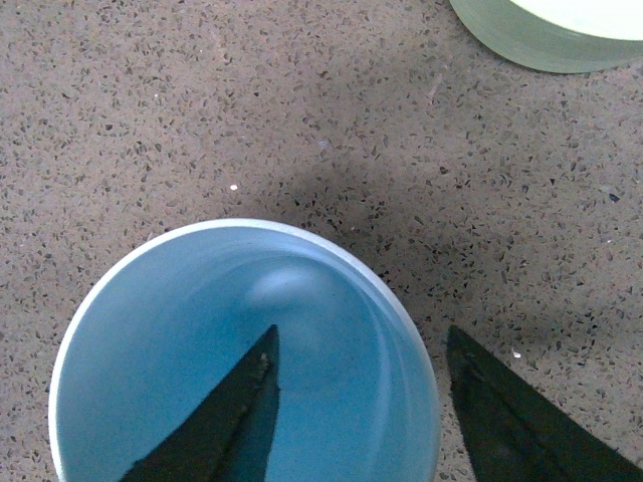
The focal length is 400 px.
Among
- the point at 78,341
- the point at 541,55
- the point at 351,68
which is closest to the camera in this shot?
the point at 78,341

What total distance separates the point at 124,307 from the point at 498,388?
0.266 feet

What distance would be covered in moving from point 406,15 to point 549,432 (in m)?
0.15

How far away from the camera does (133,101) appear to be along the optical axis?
0.17 meters

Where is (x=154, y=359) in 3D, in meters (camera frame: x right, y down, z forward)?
(-0.045, 0.030, 0.106)

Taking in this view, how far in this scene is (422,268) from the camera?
152 mm

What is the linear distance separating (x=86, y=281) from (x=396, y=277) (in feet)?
0.42

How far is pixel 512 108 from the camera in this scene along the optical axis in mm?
151

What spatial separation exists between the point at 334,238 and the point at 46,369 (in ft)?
0.43

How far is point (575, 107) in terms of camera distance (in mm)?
148

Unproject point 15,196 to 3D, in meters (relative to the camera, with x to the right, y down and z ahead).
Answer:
(-0.132, -0.021, 0.170)

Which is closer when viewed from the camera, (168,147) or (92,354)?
(92,354)

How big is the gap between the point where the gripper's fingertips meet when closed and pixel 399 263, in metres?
0.06

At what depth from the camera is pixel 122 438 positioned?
0.298 feet

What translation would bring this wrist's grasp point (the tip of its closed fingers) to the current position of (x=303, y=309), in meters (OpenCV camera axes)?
(-0.015, 0.002, 0.052)

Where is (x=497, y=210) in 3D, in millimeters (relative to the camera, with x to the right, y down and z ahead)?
(66, -13, 150)

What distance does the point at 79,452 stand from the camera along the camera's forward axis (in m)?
0.08

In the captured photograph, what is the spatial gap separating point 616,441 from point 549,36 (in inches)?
5.55

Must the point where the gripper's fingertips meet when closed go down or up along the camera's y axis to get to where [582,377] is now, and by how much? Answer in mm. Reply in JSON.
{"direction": "down", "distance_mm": 26}

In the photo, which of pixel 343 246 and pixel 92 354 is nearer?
pixel 92 354

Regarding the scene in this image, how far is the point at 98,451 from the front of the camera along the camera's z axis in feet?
0.28

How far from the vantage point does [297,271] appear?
0.491 feet

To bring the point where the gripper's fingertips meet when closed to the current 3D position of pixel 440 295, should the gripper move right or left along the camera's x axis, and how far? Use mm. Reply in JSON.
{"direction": "right", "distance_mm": 37}

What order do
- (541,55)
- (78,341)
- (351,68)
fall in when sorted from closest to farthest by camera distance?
(78,341)
(541,55)
(351,68)

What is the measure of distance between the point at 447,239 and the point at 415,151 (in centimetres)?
3.6

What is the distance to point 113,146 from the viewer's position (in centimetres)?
16.6

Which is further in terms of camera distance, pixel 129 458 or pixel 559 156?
pixel 559 156
